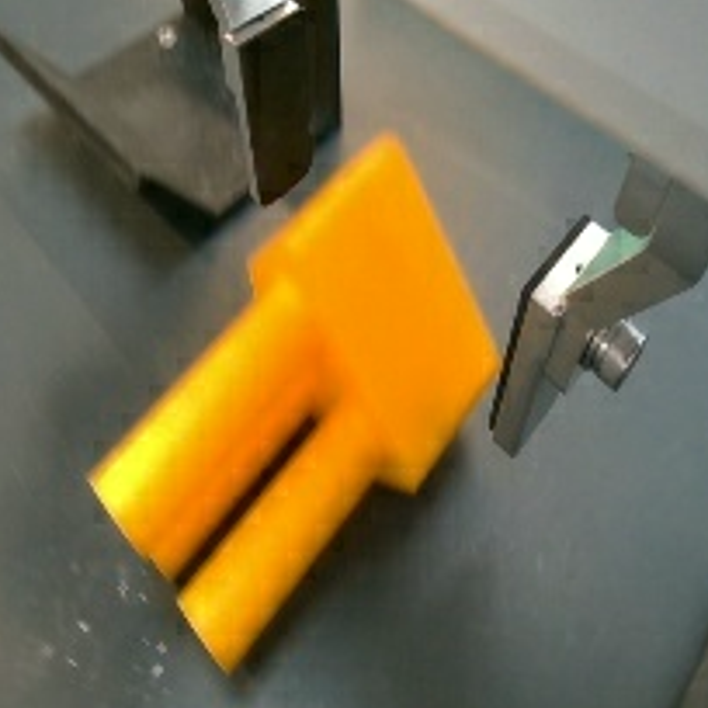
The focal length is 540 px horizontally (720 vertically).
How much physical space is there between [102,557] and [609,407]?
171mm

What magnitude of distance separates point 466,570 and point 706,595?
70mm

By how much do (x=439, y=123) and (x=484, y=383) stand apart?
5.59 inches

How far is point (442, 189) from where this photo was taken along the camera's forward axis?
24.5 cm

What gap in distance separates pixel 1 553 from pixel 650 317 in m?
0.234

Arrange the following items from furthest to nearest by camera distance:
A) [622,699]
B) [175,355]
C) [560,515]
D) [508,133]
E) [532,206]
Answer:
1. [508,133]
2. [532,206]
3. [175,355]
4. [560,515]
5. [622,699]

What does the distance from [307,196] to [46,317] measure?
0.112 meters

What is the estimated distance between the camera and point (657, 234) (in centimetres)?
9.2

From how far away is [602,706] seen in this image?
14.1 centimetres

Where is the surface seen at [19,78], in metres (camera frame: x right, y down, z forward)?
(-0.179, -0.111, 0.295)

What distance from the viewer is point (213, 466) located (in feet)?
0.433

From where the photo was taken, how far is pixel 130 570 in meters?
0.163

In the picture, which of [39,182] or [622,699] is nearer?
[622,699]

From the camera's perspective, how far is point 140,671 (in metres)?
0.148

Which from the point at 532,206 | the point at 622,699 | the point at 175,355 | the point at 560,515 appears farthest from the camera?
the point at 532,206

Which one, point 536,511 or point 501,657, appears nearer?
point 501,657

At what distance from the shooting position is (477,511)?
0.555 feet

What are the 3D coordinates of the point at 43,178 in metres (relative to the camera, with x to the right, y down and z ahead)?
(-0.144, -0.061, 0.254)

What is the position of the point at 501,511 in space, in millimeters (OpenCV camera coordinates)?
(47, 38, 169)

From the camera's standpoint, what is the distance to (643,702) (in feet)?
0.463

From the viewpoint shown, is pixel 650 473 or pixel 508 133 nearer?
pixel 650 473

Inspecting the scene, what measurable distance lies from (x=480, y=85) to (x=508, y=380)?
0.190m

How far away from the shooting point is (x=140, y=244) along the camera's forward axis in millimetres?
231
